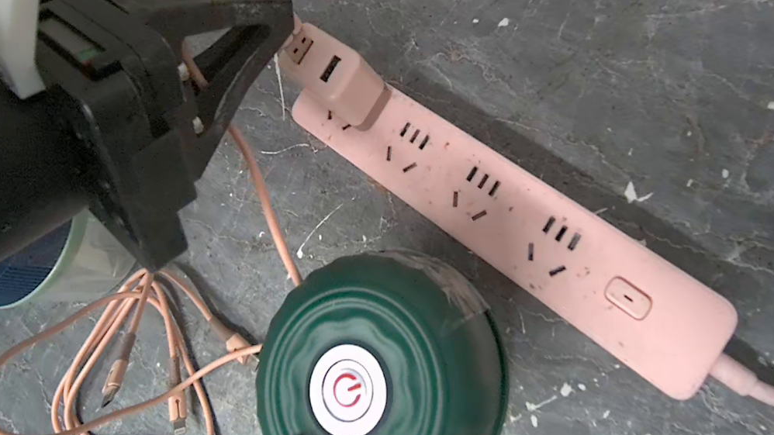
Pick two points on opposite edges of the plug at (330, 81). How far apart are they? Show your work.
True size ≈ 2.7 cm
Endpoints: (316, 99), (355, 51)
Size in pixels = √((355 - 316)² + (99 - 51)²) = 62 px
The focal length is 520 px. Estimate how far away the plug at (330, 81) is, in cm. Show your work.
Distance = focal length × true size / size in pixels = 520 × 2.7 / 62 = 22.6 cm
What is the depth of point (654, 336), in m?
0.216
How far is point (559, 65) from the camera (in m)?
0.283
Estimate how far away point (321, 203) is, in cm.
30.4
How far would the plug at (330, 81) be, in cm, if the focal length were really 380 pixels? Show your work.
Distance = focal length × true size / size in pixels = 380 × 2.7 / 62 = 16.5 cm
